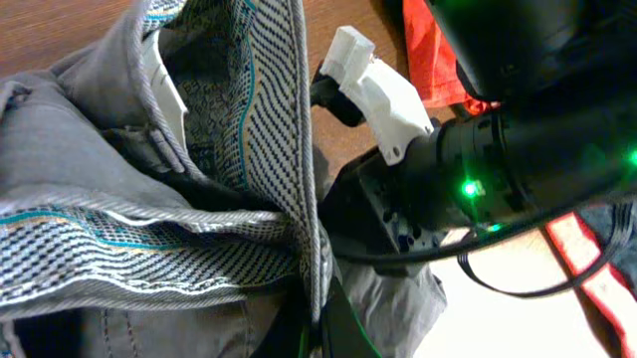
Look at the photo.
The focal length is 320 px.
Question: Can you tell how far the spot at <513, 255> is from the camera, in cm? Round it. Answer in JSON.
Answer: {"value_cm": 35}

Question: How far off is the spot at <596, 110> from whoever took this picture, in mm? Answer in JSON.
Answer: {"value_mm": 111}

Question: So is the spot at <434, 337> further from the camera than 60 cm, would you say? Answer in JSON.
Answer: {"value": false}

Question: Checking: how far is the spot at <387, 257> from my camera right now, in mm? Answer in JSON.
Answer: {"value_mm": 157}

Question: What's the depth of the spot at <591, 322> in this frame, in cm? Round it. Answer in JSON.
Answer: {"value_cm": 37}

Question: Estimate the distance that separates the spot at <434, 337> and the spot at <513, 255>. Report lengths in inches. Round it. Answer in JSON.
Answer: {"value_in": 5}

